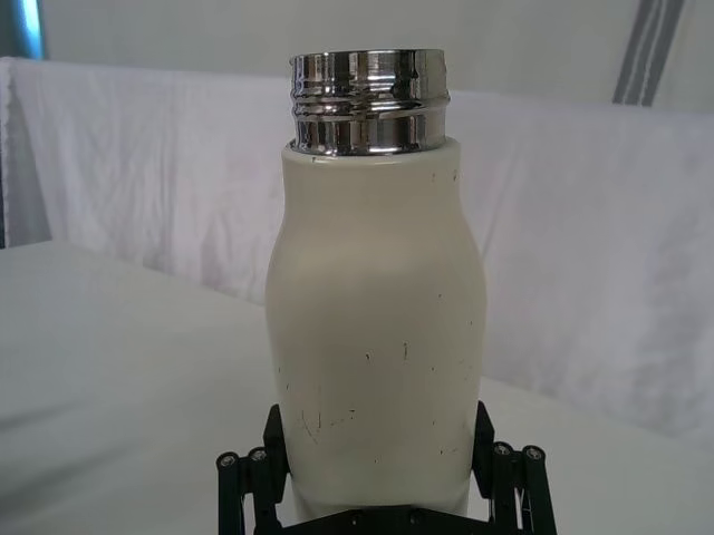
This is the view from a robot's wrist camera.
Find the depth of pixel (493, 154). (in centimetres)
49.8 cm

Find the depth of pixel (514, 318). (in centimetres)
53.5 cm

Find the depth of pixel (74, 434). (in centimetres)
35.2 cm

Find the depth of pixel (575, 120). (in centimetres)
45.8 cm

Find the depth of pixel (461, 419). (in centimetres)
14.0 cm

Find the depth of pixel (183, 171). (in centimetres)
70.4 cm

